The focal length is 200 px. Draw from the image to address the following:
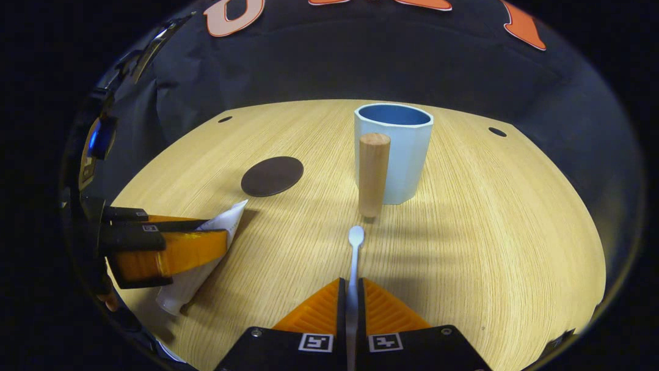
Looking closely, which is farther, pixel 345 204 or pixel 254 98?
pixel 254 98

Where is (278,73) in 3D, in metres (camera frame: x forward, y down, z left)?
(0.537, -0.428, 0.179)

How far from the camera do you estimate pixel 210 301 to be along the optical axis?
12.9cm

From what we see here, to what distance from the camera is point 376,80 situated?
48.3 centimetres

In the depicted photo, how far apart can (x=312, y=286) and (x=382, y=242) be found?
79 mm

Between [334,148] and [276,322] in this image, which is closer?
[276,322]

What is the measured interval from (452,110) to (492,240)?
0.493 metres

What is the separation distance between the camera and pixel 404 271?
0.471ft

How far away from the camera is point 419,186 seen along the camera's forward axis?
0.727 ft

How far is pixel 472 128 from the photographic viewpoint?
0.357m

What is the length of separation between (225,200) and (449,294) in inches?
11.15

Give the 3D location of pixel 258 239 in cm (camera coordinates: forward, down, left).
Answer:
(18.7, 6.2, 7.6)

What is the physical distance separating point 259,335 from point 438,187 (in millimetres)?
244

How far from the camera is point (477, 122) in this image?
39.1cm

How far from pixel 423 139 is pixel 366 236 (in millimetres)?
116

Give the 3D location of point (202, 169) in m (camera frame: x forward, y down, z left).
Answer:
(0.318, -0.039, 0.246)

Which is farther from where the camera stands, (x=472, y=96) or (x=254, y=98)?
(x=254, y=98)

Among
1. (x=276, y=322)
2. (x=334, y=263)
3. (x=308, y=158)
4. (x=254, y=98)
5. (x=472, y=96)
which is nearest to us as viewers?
(x=276, y=322)

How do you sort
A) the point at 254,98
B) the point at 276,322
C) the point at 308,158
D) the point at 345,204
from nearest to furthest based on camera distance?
1. the point at 276,322
2. the point at 345,204
3. the point at 308,158
4. the point at 254,98

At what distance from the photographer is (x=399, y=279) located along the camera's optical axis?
0.453ft

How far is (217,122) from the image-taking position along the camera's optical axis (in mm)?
568

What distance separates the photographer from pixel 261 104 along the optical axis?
2.114 feet

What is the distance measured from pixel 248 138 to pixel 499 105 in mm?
704
